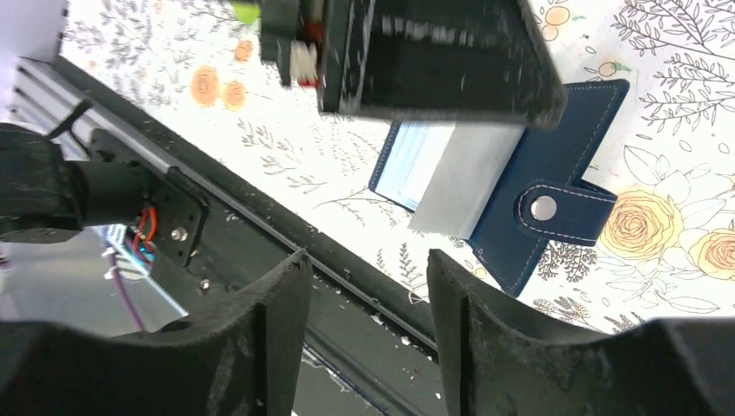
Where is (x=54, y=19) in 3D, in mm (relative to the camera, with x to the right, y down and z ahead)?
(-401, -244, 470)

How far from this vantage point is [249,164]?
0.330 metres

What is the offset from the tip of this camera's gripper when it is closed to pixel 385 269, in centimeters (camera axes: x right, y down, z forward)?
(1.1, 2.4, 12.7)

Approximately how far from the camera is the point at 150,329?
15.85 inches

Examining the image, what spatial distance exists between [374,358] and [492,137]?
181mm

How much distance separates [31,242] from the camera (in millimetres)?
307

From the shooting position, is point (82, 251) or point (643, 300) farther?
point (82, 251)

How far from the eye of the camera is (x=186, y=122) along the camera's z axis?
0.363 m

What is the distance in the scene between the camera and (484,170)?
226mm

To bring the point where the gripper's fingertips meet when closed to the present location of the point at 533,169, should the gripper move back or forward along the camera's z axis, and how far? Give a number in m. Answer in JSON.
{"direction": "forward", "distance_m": 0.048}

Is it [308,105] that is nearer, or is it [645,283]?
[645,283]

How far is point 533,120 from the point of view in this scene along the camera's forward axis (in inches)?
4.95

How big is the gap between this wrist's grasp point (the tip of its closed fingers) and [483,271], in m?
0.122

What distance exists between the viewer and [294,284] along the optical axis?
0.108 metres

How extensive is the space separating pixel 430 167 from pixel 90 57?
433 millimetres

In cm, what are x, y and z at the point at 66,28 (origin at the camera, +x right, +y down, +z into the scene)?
(-37.0, -22.4, 45.1)

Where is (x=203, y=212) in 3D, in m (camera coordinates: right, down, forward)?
(-0.158, 0.000, 0.352)

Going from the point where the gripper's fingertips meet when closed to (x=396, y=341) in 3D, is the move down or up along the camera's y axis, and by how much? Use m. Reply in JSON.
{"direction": "down", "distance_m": 0.077}

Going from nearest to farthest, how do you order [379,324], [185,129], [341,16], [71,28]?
[341,16]
[379,324]
[185,129]
[71,28]

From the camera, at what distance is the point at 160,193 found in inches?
14.68

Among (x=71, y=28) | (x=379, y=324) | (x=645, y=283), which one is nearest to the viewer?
(x=645, y=283)

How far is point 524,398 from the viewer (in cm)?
5.2

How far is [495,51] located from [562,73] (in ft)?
0.436

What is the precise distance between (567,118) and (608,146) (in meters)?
0.048

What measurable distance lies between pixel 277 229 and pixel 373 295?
4.01 inches

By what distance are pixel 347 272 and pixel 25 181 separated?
0.254 meters
